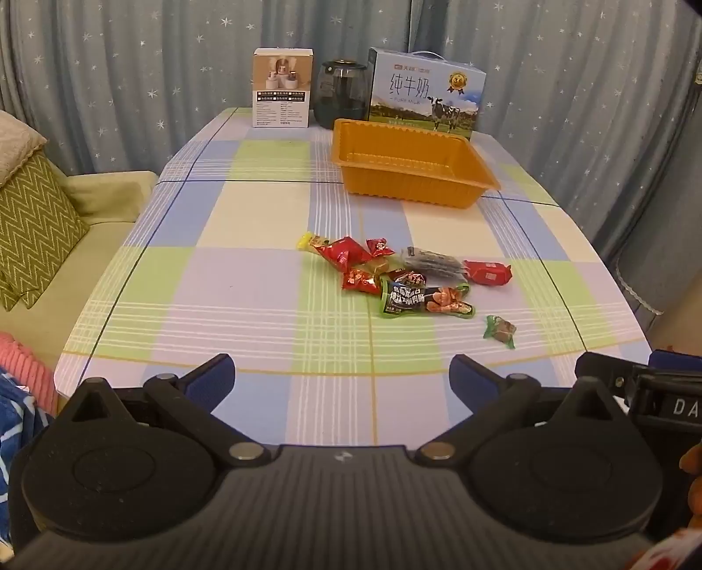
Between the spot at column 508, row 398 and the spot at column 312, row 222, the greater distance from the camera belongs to the spot at column 312, row 222.
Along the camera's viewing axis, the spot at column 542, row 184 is one hundred fourteen centimetres out.
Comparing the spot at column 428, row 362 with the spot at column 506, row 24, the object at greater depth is the spot at column 506, row 24.
